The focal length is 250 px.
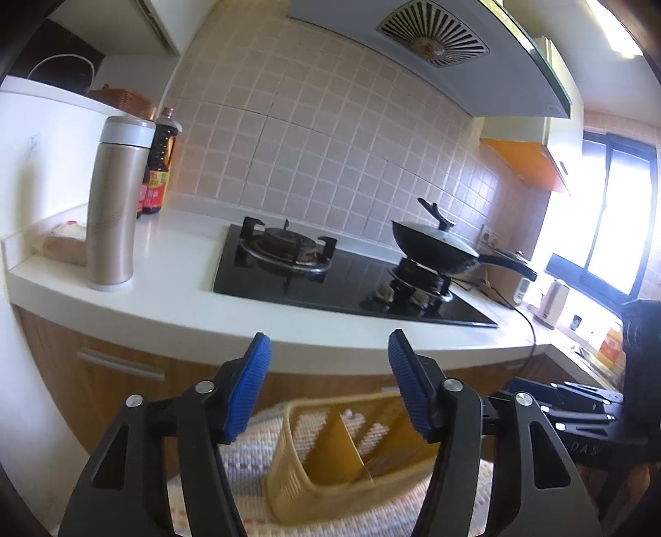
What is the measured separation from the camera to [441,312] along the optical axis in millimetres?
553

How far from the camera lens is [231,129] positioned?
2.124 feet

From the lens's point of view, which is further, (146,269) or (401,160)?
(401,160)

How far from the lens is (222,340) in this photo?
0.255 metres

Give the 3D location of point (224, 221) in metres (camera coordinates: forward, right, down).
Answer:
(0.717, -0.321, -0.162)

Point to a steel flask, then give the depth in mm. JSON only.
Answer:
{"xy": [116, 207], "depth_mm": 198}

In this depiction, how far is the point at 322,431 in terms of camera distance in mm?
180

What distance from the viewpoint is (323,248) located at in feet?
2.024

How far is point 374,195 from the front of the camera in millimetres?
882

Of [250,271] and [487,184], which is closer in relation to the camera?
[250,271]

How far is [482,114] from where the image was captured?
2.610 ft

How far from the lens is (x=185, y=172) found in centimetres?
65.3

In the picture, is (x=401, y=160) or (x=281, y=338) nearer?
(x=281, y=338)

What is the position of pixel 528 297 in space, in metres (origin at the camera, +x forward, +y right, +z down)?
(1.196, 1.204, 0.142)

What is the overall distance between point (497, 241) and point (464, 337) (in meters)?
1.011

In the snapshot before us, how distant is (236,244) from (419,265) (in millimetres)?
517

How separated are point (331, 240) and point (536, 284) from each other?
139.9 cm

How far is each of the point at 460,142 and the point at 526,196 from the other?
657 mm
